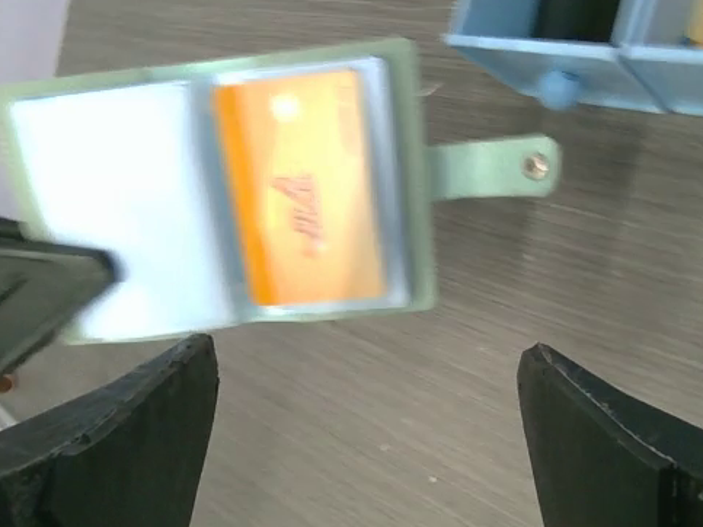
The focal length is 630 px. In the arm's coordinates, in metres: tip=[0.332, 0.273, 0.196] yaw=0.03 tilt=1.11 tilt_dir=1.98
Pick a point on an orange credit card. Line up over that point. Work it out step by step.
Orange credit card: pixel (291, 121)
Where the gripper would land: (600, 353)
Error right in the image ≈ -0.067 m
Error up in the image ≈ 0.083 m
Image right, in the arm's axes = (cos(yaw), sin(yaw)) = (cos(0.03), sin(0.03)) = (1.000, 0.030)
Image up, in the arm's axes = (-sin(yaw), cos(yaw)) = (-0.030, 1.000)
Move = error right × image right + error up × image up = -0.067 × (1.000, 0.030) + 0.083 × (-0.030, 1.000) = (-0.069, 0.081) m
New position = tip + move = (0.332, 0.273) + (-0.069, 0.081) = (0.263, 0.354) m
Length of the move = √((-0.069)² + 0.081²) = 0.106 m
Lined up before the move (within 0.02 m)? 0.106 ≥ 0.02, so no
